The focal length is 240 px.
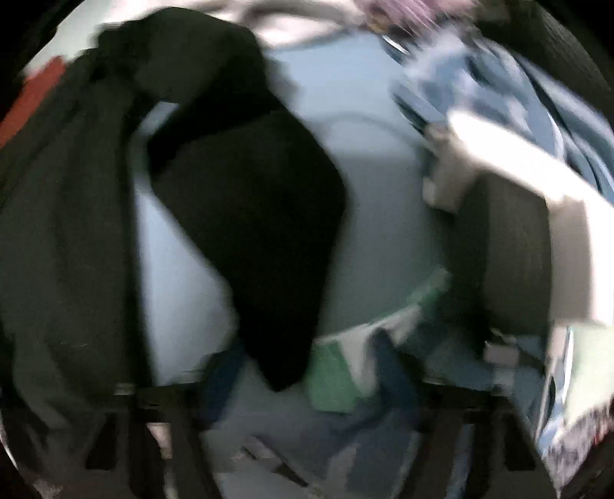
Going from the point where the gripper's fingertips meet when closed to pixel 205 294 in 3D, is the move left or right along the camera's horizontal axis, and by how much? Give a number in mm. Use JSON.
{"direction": "left", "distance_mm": 77}

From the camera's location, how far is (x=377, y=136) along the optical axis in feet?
0.647

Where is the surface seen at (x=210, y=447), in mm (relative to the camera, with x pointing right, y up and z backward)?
(-80, -149, -140)

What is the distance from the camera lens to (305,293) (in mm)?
155

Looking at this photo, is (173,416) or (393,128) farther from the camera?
(393,128)

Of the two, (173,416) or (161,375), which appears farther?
(161,375)

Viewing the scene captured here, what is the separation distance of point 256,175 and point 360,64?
0.222 metres

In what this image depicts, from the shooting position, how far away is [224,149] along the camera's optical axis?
170mm

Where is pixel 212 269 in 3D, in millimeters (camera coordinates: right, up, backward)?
(-70, -3, -163)

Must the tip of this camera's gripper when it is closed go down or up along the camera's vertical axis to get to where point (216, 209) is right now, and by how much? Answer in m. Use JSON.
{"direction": "up", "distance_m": 0.076}

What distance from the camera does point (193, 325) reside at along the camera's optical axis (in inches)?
6.28

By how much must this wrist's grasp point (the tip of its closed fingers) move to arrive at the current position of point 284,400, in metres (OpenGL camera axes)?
(-0.018, -0.063, -0.025)

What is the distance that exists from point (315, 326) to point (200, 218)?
0.114m

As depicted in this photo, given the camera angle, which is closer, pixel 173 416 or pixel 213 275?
pixel 173 416

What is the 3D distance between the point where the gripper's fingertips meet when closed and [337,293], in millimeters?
49

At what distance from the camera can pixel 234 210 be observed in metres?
0.158

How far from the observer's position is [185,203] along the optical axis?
165mm

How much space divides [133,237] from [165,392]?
16.0 centimetres

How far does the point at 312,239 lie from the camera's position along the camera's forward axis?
0.540ft

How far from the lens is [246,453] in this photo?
0.464ft

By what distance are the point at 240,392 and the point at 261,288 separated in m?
0.082

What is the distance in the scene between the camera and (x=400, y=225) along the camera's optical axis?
0.185 meters

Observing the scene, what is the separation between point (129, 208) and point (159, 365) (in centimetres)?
13.9

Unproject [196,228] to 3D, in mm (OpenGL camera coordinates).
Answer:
(-83, 28, -163)

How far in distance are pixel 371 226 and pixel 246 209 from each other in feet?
0.316
